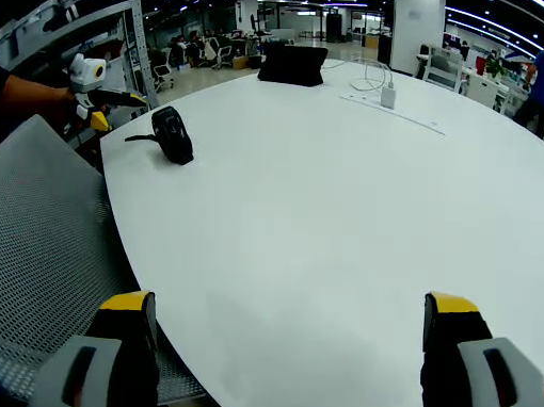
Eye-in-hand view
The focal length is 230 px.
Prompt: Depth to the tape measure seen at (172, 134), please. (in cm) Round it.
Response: 33 cm or so.

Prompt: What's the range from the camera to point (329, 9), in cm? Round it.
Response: I'd estimate 457 cm.

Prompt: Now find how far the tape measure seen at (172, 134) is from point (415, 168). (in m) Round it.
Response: Around 0.40 m, point to point.

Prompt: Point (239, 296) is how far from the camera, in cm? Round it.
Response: Its depth is about 20 cm.

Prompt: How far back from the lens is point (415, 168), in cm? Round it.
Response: Around 31 cm.

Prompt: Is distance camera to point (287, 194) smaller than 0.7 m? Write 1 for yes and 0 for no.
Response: 1

